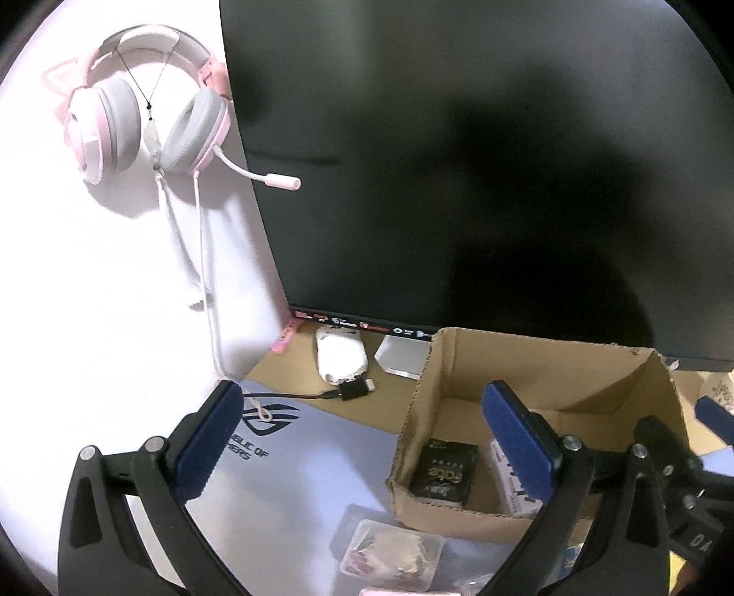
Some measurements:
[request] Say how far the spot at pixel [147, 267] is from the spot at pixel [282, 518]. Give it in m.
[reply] 0.296
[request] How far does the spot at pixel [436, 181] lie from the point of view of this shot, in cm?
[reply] 17.5
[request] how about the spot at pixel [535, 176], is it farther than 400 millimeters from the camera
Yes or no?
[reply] No
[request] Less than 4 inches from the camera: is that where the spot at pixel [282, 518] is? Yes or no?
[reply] No
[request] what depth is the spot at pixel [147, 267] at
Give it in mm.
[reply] 248
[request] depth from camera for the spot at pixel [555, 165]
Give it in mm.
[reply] 134
